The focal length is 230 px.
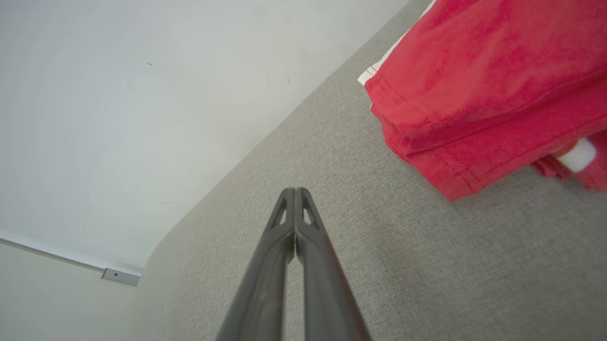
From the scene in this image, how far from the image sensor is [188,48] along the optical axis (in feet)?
1.58

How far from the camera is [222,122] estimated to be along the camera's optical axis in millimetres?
595

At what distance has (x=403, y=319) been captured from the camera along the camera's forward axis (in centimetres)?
13.6

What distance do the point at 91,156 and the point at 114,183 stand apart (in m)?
0.11

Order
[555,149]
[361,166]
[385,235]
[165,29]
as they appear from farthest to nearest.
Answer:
[165,29]
[361,166]
[385,235]
[555,149]

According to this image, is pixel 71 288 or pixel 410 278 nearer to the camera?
pixel 410 278

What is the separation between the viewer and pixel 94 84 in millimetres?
505

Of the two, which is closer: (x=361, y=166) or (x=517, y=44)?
(x=517, y=44)

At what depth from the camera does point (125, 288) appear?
0.86 metres

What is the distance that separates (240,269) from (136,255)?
938 mm

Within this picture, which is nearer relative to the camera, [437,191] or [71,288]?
[437,191]

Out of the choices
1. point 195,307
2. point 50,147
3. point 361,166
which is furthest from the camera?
point 50,147

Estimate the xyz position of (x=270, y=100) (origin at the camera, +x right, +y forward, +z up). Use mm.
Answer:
(-80, 570, 169)

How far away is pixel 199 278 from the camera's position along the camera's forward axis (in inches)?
12.27

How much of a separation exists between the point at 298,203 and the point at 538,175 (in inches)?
5.41

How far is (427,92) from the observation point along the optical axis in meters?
0.13

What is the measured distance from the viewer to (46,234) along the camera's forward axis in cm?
77.8

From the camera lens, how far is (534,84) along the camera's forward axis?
94mm

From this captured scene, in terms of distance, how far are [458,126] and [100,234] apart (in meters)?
1.12

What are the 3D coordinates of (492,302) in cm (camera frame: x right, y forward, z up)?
(9.6, 11.5, -6.8)

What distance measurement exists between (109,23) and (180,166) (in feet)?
1.19

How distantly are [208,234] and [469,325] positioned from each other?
0.34m

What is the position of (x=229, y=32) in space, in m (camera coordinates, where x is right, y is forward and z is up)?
(-0.150, 0.471, 0.279)
